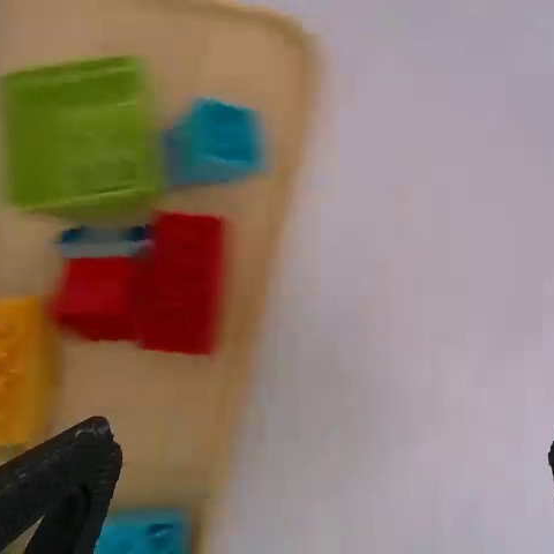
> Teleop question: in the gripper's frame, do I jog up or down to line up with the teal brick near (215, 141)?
up
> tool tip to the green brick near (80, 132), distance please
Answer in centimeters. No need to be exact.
~20 centimeters
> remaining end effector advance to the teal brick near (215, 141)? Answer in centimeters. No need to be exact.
~15 centimeters
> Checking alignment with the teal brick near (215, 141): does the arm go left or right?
left
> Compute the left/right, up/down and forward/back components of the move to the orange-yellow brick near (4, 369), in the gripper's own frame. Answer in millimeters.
left 150 millimeters, down 53 millimeters, forward 95 millimeters
